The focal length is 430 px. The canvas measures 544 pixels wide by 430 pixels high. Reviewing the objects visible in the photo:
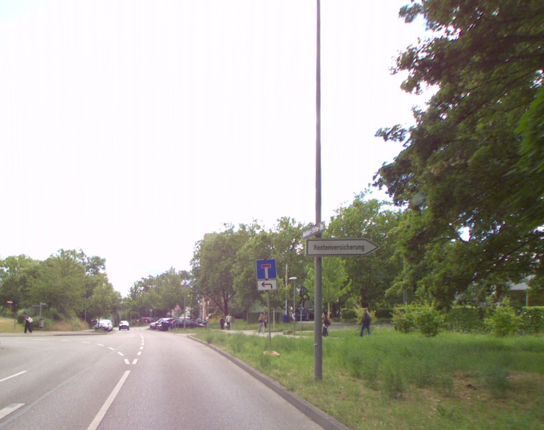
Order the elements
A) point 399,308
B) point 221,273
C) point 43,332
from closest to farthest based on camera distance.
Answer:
point 399,308
point 43,332
point 221,273

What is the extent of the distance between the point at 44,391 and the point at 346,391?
215 inches

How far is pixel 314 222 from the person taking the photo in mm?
59930

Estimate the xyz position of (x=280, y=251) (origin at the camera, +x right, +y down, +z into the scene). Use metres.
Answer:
(0.63, 4.36, 53.28)

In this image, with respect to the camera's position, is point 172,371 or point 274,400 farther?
point 172,371

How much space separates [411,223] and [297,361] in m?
4.28

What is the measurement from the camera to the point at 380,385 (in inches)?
297

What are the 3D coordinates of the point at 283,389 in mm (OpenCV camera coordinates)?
(213, 3061, 7556)

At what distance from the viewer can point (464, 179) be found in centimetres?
709

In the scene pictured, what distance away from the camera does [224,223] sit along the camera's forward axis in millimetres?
73096

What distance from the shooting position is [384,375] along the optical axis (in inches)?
315

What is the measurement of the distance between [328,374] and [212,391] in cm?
270

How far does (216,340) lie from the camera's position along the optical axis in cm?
1894

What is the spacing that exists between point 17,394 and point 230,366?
613 centimetres

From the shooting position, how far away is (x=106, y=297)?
145ft

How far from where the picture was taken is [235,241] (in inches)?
2788

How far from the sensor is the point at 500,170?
737cm

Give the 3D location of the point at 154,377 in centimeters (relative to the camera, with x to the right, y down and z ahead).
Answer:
(-269, 369, 932)

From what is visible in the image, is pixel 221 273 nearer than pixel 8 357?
No

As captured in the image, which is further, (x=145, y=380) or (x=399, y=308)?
(x=399, y=308)

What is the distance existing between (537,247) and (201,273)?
65.0 metres

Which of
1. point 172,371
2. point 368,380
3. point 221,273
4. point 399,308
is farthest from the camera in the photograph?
point 221,273

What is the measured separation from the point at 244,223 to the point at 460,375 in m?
64.5
